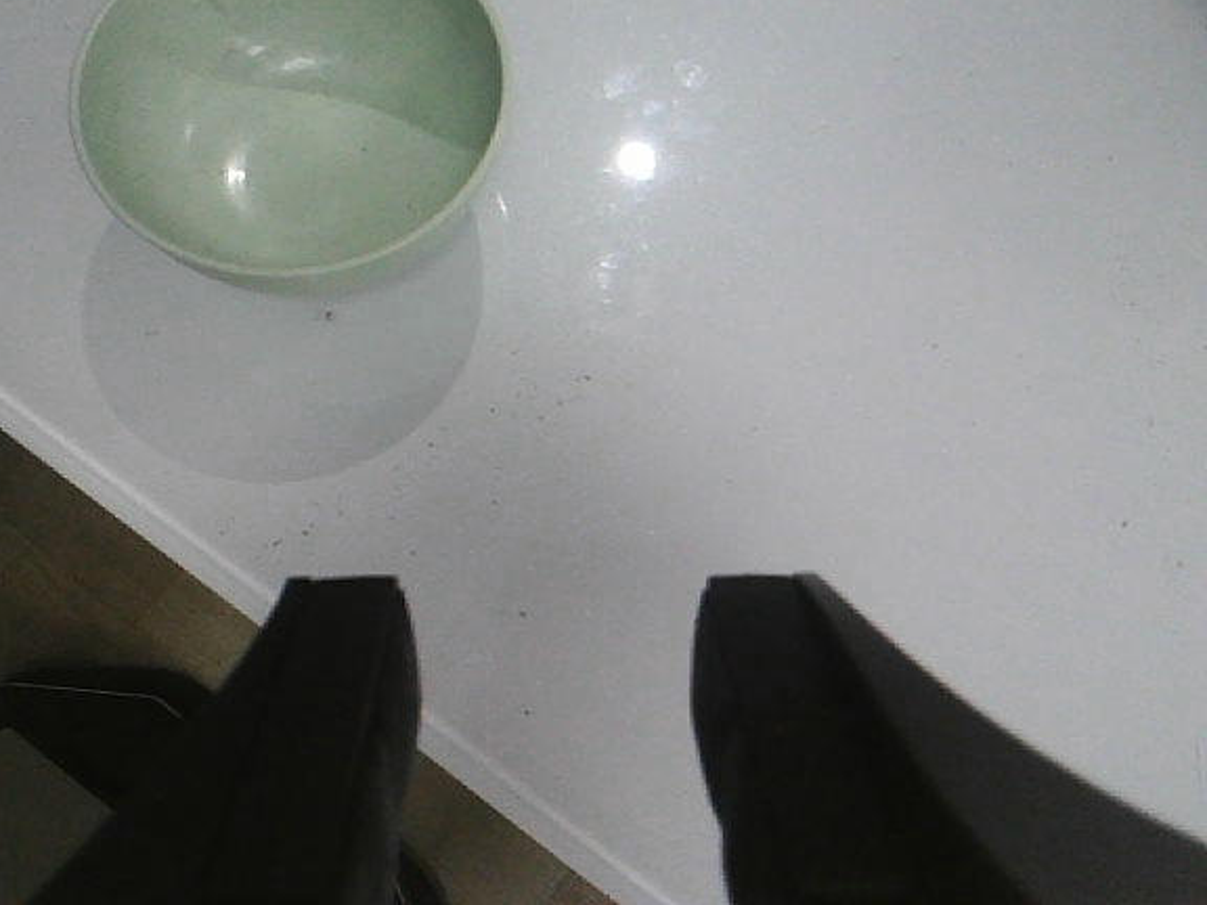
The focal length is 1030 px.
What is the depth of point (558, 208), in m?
0.377
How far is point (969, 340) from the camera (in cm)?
36.4
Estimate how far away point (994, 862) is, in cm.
6.8
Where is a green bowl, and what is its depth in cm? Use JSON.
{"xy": [288, 89], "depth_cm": 37.6}
